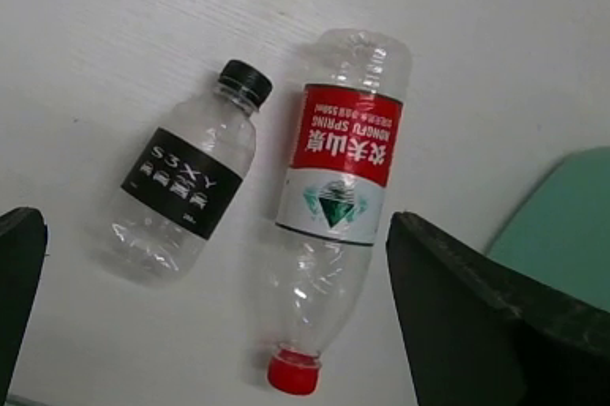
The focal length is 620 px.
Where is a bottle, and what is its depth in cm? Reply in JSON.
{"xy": [171, 203], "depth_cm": 34.2}
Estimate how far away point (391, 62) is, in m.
0.365
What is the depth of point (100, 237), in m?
0.393
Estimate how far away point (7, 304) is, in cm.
12.9
